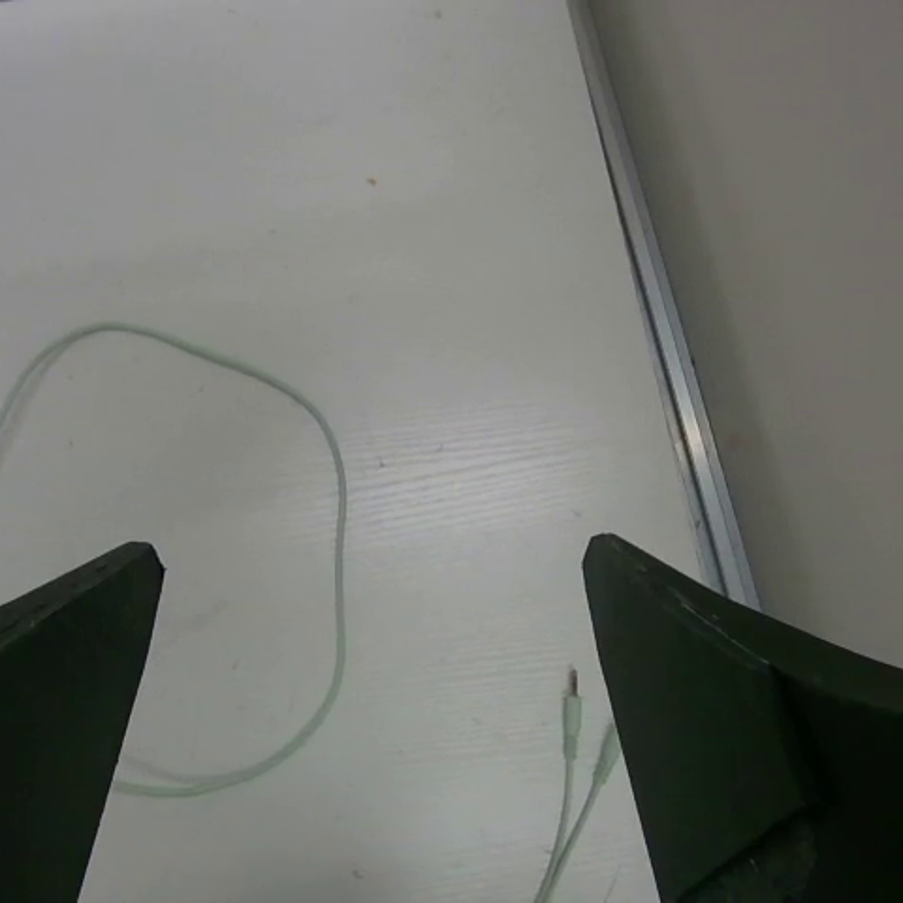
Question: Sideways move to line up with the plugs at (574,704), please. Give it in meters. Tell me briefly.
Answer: Best guess: 0.10 m to the right.

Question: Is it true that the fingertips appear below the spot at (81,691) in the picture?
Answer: No.

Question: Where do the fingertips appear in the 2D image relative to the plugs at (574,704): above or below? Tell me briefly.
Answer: In the 2D image, the fingertips are above the plugs at (574,704).

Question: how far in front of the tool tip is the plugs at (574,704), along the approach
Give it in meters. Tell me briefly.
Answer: 0.08 m or so.

